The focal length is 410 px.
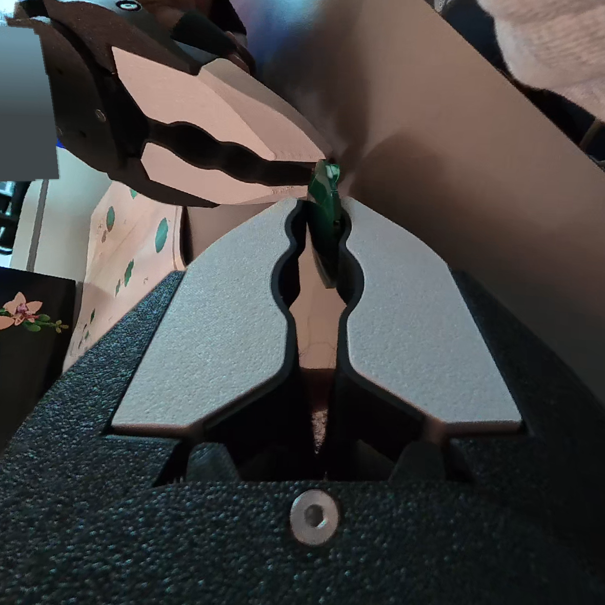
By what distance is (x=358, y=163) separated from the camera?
0.17 meters

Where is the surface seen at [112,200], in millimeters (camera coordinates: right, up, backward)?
(-191, 108, -409)

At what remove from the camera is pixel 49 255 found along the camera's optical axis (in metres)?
0.56

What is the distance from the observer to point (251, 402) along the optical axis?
0.07 meters

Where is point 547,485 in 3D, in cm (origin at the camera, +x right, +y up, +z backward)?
(3.3, -2.4, -6.0)

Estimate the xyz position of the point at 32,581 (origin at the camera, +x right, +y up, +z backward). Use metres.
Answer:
(-0.029, -0.029, -0.052)

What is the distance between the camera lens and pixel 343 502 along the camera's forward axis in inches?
2.22

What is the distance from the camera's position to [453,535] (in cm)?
5.3

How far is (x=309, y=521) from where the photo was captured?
0.190 ft

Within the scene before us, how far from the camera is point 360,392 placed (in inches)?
2.88

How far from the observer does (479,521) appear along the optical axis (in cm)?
5.4

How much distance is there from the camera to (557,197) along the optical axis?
108 millimetres

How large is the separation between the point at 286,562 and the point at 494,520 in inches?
0.98
